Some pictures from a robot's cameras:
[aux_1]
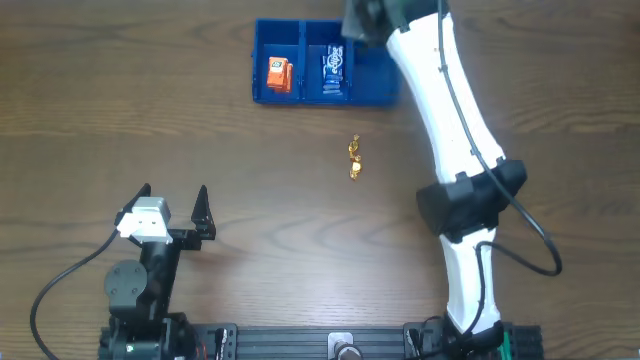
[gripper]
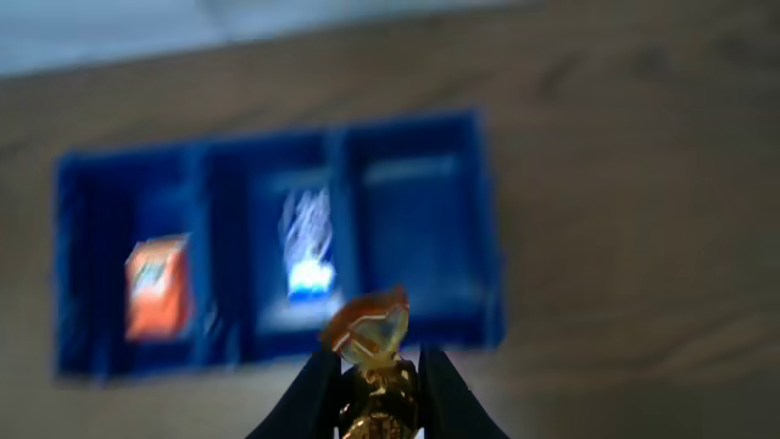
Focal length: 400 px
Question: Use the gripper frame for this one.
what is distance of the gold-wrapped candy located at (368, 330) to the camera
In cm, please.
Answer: 8.2 centimetres

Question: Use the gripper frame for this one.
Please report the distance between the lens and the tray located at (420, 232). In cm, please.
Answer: 33.9 centimetres

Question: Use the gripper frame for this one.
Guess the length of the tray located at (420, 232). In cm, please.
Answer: 28.7 centimetres

